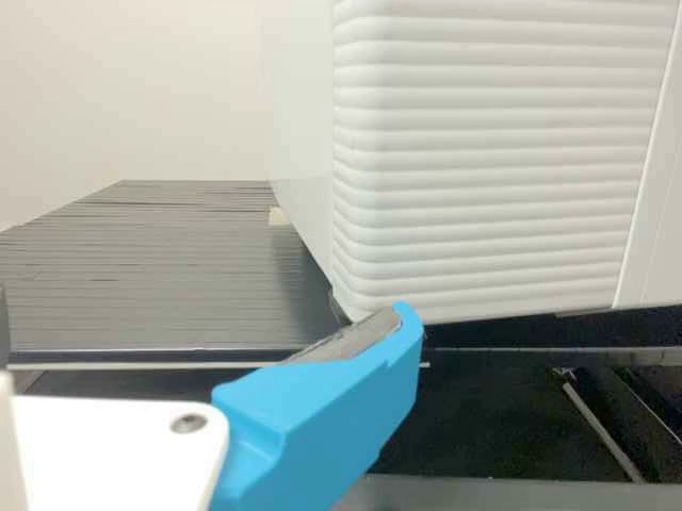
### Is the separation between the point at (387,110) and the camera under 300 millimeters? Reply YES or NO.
YES

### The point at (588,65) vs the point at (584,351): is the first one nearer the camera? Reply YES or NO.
YES

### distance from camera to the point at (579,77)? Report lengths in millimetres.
~177 millimeters

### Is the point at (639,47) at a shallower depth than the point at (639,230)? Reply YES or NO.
YES

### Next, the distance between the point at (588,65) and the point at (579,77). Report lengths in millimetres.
~5 millimeters

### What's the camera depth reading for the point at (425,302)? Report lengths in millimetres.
~199 millimeters

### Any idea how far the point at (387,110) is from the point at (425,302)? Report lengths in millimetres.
~79 millimeters

